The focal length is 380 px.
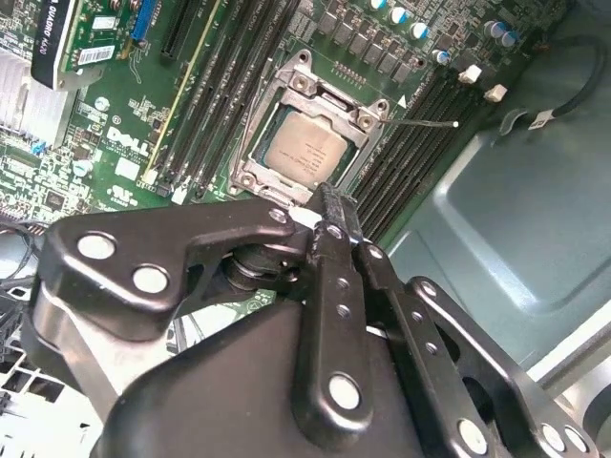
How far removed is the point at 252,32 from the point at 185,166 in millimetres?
92

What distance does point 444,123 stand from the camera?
23.9cm

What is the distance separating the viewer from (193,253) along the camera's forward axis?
85 mm

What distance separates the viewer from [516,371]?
3.78 inches

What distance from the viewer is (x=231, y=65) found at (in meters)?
0.22

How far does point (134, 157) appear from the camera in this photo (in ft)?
0.81

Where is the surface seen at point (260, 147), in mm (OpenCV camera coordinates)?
(-28, -51, 243)

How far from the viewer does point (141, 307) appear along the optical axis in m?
0.06

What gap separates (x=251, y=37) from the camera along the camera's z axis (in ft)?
0.70

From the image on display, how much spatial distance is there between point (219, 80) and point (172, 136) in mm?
46

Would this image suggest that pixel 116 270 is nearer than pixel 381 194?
Yes

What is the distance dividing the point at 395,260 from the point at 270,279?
0.18m

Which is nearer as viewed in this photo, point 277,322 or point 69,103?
point 277,322

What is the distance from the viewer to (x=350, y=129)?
0.774 ft

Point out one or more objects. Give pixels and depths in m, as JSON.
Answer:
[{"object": "cpu", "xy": [306, 154], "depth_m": 0.242}]

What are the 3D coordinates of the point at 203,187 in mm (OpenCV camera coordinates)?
(-67, -26, 251)

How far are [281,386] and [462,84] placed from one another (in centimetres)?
22.0

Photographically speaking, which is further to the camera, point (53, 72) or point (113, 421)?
point (53, 72)
